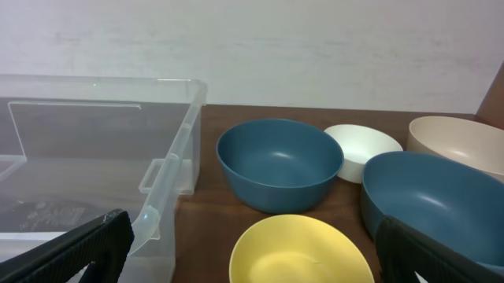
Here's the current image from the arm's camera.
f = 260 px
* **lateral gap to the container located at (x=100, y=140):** Left by 229 millimetres.
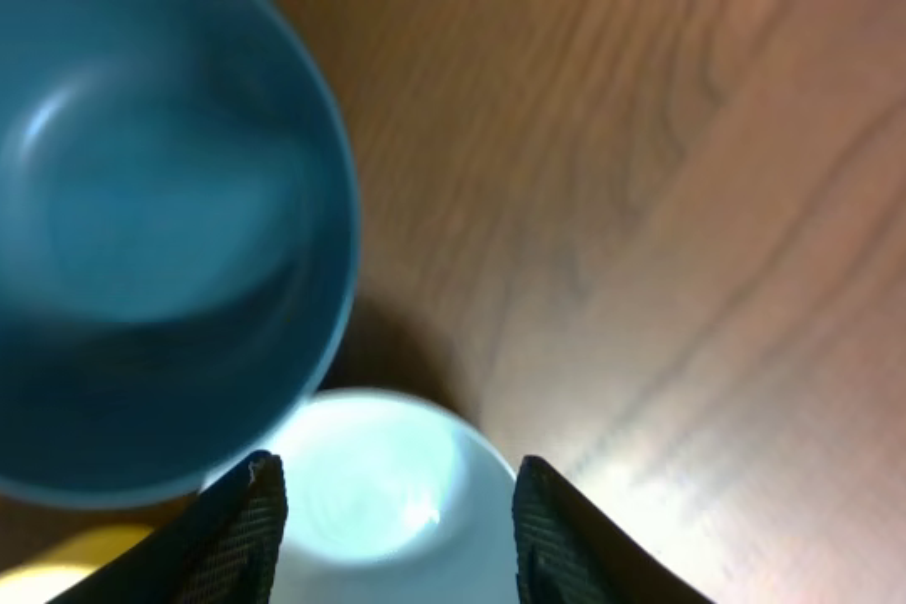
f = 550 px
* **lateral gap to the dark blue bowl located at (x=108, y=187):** Left by 112 millimetres.
